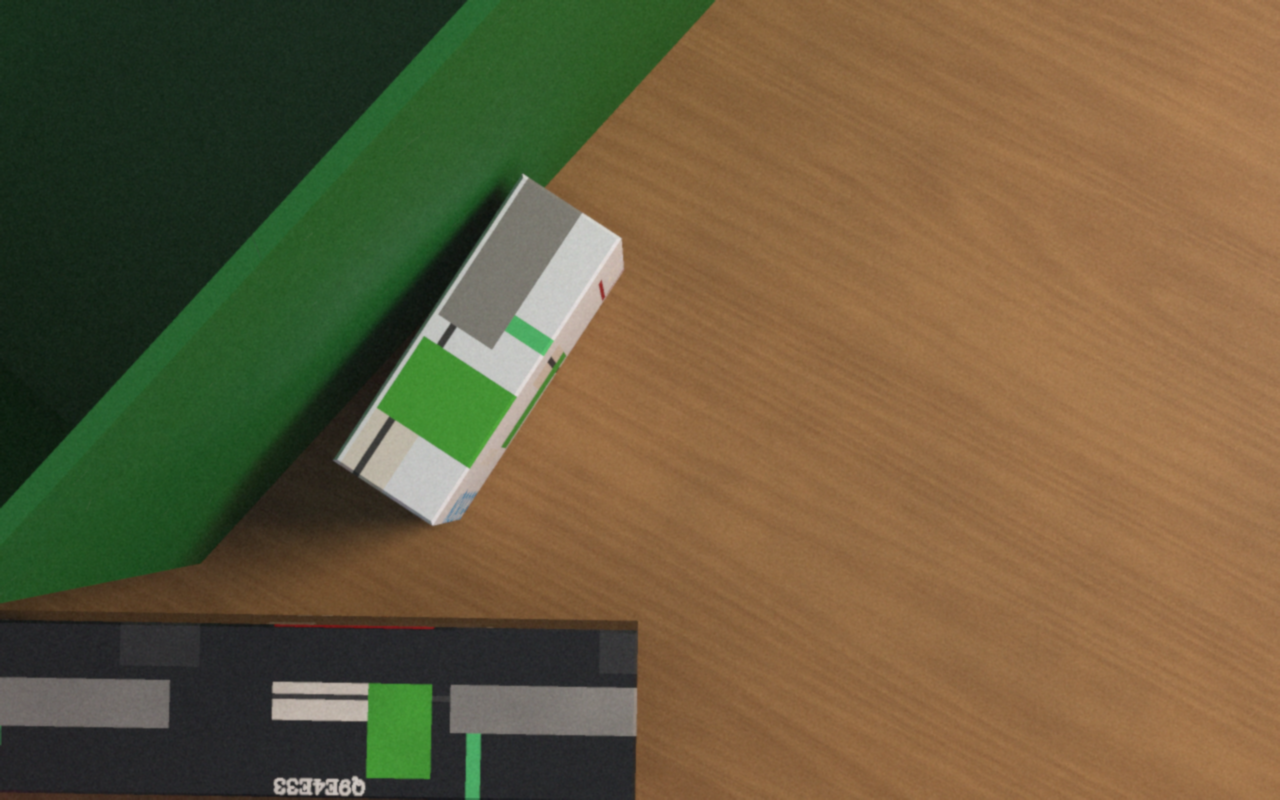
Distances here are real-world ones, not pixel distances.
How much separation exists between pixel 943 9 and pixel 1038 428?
0.398 ft

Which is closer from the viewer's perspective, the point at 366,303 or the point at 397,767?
the point at 366,303

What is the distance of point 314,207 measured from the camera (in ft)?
1.21

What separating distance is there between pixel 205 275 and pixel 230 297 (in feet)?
0.73

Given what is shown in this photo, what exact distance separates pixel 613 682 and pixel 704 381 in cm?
9.2

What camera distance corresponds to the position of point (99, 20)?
58.6 cm

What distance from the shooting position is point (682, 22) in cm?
56.8

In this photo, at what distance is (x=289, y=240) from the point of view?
372 mm

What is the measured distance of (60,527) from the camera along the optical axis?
39.4 centimetres

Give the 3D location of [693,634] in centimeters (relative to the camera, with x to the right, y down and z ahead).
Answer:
(1.5, 6.6, 58.2)

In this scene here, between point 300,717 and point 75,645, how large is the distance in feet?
0.20

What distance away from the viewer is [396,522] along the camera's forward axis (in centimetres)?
58.4

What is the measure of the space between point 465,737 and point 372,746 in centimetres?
2.4

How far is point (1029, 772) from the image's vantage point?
581 millimetres

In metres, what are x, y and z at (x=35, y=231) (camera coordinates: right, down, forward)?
(-0.169, -0.047, 0.584)

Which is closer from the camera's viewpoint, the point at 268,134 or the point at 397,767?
the point at 397,767

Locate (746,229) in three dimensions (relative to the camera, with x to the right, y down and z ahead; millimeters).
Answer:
(30, -48, 587)

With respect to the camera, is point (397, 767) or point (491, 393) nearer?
point (491, 393)

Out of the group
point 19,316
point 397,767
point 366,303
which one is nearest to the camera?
point 366,303

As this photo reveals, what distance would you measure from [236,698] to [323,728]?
2.4 cm

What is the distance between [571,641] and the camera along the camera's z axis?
545mm

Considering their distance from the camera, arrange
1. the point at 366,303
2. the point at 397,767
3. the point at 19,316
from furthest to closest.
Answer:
1. the point at 19,316
2. the point at 397,767
3. the point at 366,303

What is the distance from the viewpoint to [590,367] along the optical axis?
1.920ft
